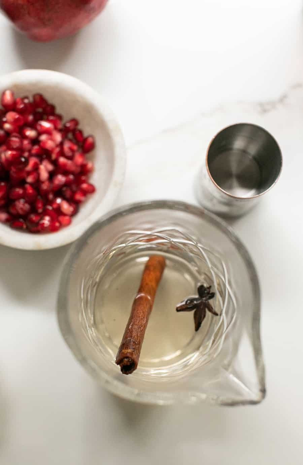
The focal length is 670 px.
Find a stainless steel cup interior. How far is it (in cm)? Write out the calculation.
Pixel: (244, 160)
Edge pixels: (214, 137), (273, 184)
Apparent size = sqrt((273 - 214)^2 + (184 - 137)^2) = 75 px
True size ≈ 4.9 cm
Distance = focal length * true size / apparent size = 670 * 4.9 / 75 = 43.8 cm
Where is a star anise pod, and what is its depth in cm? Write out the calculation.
Pixel: (198, 305)
Edge pixels: (195, 329), (210, 286)
Apparent size = sqrt((210 - 195)^2 + (329 - 286)^2) = 46 px
True size ≈ 2.6 cm
Distance = focal length * true size / apparent size = 670 * 2.6 / 46 = 37.9 cm
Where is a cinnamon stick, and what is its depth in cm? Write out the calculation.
Pixel: (140, 315)
Edge pixels: (123, 373), (157, 255)
Apparent size = sqrt((157 - 123)^2 + (373 - 255)^2) = 123 px
True size ≈ 6.5 cm
Distance = focal length * true size / apparent size = 670 * 6.5 / 123 = 35.4 cm
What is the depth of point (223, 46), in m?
0.455
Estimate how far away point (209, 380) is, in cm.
34.5
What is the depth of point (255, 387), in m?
0.339
